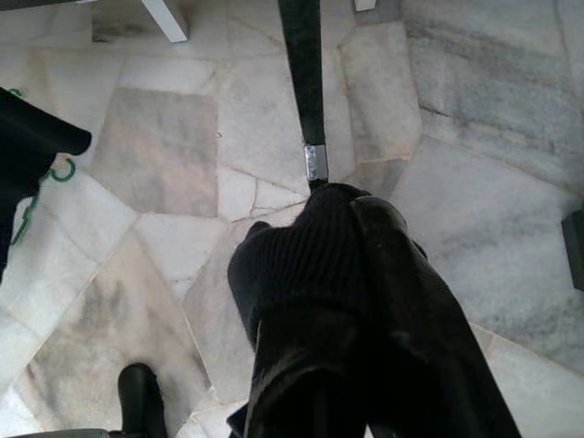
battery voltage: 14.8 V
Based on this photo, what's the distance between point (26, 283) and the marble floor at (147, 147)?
roughly 0.349 metres
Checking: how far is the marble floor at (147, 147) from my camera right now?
Maybe 0.727 metres.
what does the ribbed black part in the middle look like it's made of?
knitted fabric
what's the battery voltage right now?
the battery is at 14.8 V.
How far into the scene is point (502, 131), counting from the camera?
Looks like 0.666 metres.
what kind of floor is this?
it's a floor of irregular grey, white and brownish stone slabs.
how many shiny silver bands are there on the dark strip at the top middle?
there's one silver band.
